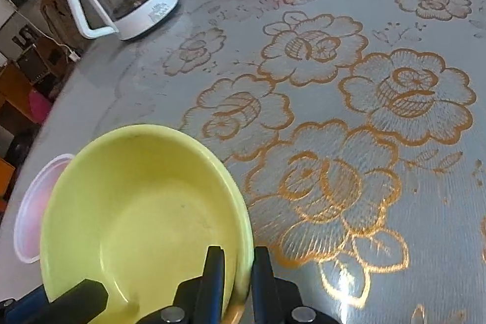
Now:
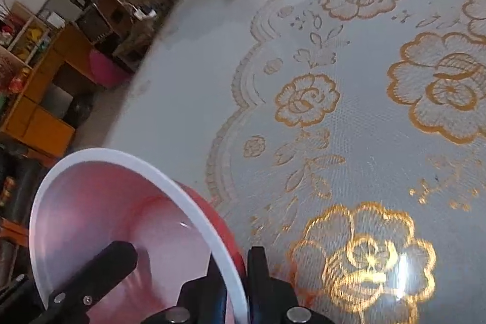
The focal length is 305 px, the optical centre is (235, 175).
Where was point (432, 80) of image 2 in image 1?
[210, 119]
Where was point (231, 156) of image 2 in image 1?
hidden
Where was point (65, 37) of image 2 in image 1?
[7, 76]
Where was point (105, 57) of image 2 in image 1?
[43, 97]
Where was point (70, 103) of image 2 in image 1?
[11, 142]
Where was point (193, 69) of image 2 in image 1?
[76, 120]
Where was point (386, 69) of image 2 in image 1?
[183, 115]
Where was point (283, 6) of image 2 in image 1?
[139, 66]
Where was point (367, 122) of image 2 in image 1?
hidden
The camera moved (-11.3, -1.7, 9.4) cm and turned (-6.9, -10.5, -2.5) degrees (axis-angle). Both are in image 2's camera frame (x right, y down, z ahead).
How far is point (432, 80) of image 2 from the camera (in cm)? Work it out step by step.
Match in image 1: (210, 119)
Lens distortion: too large to triangulate
Depth ~ 18.0 cm
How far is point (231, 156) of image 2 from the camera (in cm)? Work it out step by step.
Match in image 1: hidden, so can't triangulate
Depth ~ 25.6 cm
